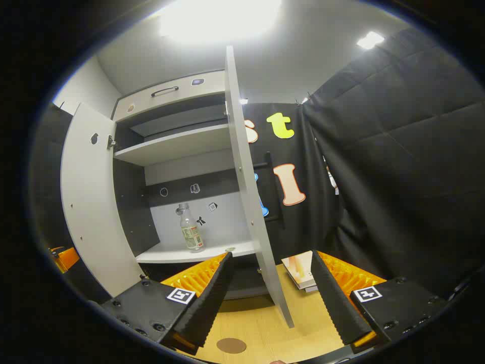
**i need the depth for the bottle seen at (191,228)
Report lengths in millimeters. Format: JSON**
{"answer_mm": 503}

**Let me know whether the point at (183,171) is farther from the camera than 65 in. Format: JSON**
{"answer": false}

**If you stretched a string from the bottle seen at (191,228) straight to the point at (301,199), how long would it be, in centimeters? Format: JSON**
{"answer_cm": 77.0}

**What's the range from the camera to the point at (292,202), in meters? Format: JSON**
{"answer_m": 1.001}

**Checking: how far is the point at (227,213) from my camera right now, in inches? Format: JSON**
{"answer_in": 28.2}

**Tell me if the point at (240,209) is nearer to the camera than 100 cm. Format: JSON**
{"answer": true}

